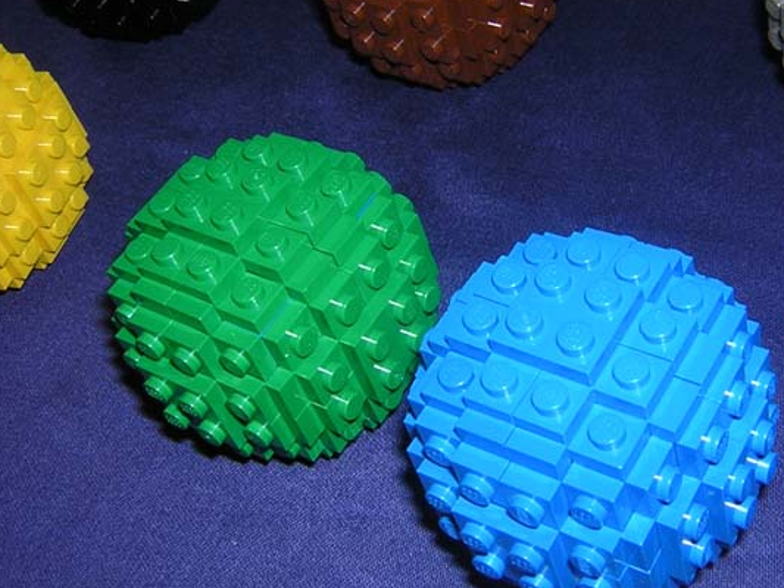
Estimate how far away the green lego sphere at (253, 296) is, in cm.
21.7
